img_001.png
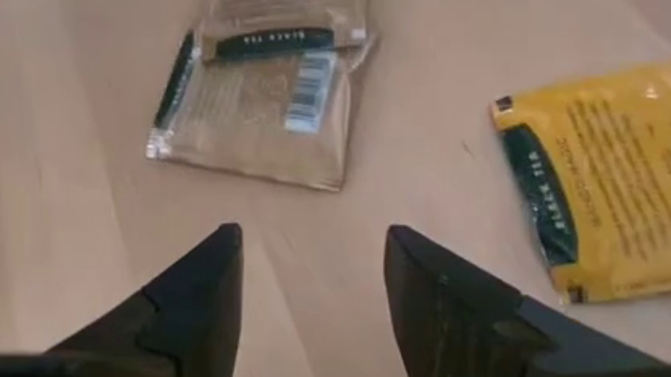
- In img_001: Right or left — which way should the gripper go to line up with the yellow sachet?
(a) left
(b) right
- (b) right
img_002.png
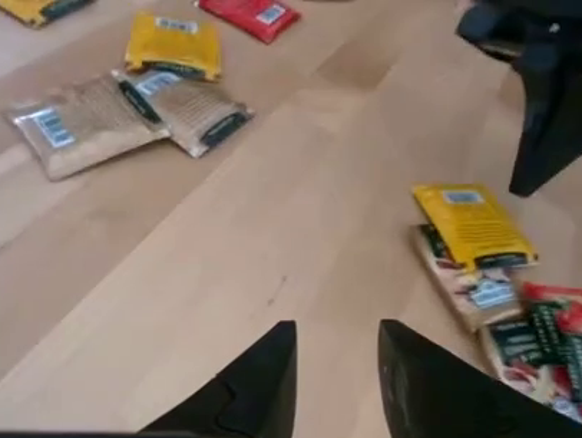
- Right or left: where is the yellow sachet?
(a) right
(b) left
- (b) left
